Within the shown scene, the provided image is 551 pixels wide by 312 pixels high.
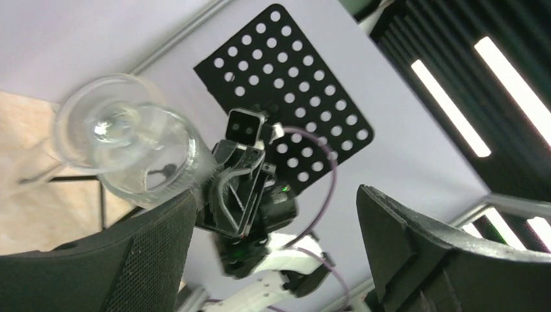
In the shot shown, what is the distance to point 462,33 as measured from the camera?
2.08 meters

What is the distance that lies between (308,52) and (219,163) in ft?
1.48

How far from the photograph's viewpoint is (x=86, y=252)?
0.07 m

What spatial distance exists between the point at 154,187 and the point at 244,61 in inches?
21.47

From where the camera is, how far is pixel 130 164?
167 mm

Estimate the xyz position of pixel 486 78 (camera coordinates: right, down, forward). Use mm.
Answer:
(1634, -613, 2191)

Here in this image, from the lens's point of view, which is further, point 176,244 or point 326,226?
point 326,226

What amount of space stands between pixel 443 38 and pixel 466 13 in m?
0.45

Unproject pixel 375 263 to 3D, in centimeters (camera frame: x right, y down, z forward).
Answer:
(4.1, 4.6, 12.1)

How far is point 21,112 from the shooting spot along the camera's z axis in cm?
73.6

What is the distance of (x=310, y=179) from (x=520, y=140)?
2.52 meters

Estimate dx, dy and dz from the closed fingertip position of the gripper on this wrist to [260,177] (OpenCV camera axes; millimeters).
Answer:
(-23, 5, 178)

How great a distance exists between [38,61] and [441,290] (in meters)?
0.98

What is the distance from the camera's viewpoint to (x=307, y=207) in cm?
87.1

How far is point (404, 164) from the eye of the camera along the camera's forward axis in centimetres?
87.0

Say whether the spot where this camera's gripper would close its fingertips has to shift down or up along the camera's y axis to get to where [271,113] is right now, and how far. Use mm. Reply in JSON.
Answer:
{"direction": "up", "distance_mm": 121}

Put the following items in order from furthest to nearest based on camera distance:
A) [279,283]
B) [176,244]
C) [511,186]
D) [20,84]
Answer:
[511,186] → [20,84] → [279,283] → [176,244]

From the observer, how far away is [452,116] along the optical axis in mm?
2817

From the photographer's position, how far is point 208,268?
94.2 cm

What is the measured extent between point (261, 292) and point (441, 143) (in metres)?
0.68

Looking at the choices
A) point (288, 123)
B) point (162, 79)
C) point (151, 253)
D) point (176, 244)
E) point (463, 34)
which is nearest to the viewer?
point (151, 253)

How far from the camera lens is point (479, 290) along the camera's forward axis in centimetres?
6.0

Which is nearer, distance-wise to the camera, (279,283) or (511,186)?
(279,283)

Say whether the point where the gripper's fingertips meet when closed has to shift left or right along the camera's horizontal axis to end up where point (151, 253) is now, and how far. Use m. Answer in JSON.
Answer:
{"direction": "left", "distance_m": 0.043}

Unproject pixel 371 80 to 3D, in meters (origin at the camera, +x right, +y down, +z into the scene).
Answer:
(0.286, -0.235, 0.878)

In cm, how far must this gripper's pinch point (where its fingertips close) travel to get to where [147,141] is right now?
8.6
